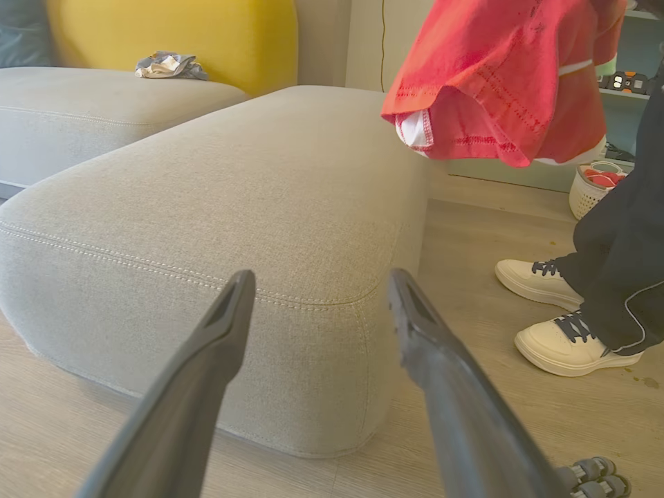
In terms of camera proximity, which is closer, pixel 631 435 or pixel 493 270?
pixel 631 435

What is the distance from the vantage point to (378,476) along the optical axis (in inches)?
20.02

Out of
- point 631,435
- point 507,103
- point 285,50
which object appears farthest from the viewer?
point 285,50

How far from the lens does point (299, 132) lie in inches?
24.68

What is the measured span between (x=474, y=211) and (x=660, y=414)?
0.774 metres

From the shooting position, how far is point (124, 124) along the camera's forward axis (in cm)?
76.7

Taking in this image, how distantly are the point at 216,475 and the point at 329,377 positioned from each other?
30.2 cm

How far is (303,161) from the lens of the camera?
1.679ft

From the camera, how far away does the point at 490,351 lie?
0.727 m

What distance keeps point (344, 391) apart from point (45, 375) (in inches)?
23.43

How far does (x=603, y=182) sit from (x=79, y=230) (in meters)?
1.475

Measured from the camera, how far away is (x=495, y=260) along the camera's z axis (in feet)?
3.286

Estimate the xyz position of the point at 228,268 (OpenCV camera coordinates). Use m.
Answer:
(-0.104, 0.020, 0.341)

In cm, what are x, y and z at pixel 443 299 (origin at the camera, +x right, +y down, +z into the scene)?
(27.5, 12.7, 85.1)

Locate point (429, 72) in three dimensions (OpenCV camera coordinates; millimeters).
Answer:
(64, -116, 218)

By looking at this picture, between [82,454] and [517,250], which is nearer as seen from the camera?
[82,454]

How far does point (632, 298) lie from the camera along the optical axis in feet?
1.976

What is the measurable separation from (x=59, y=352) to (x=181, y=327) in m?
0.258

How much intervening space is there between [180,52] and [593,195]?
154.3 cm

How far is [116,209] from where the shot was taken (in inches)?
15.60

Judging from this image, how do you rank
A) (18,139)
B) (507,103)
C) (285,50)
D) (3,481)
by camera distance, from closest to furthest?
1. (507,103)
2. (3,481)
3. (18,139)
4. (285,50)

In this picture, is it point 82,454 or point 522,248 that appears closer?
point 82,454

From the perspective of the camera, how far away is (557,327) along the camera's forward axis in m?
0.695
